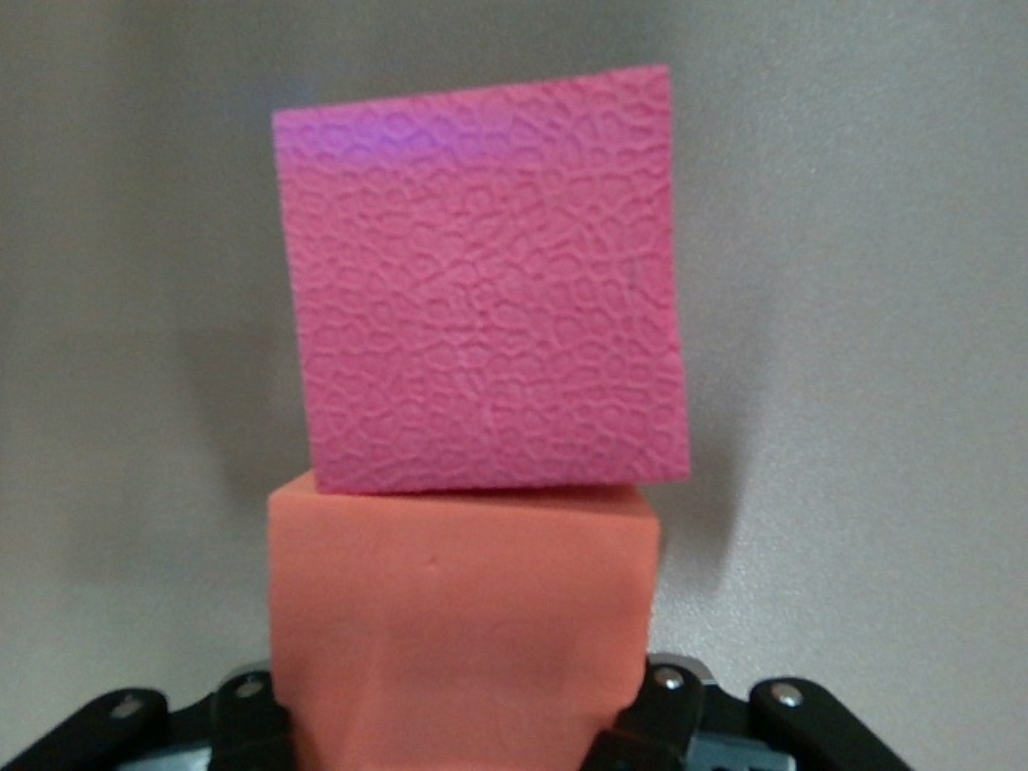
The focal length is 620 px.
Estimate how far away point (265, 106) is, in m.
0.153
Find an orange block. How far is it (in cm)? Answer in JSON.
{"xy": [458, 630], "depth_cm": 9.9}
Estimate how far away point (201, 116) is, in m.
0.155
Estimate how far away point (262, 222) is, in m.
0.156
